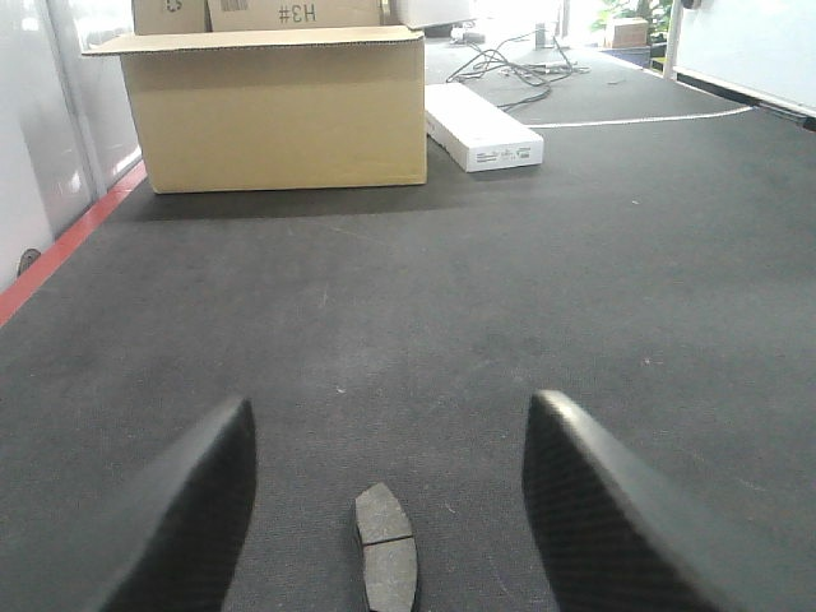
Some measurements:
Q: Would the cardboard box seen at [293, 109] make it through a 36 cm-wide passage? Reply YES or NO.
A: YES
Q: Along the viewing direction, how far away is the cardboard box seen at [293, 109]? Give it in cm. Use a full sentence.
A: The distance between the lens and the cardboard box seen at [293, 109] is 97.2 cm.
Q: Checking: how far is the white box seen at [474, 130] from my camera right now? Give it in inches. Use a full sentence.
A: Along the camera's viewing axis, the white box seen at [474, 130] is 45.6 in out.
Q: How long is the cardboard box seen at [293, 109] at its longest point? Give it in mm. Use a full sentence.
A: At full length, the cardboard box seen at [293, 109] measures close to 445 mm.
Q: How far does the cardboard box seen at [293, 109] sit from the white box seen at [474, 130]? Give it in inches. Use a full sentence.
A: Between the white box seen at [474, 130] and the cardboard box seen at [293, 109], the distance is 14.0 in.
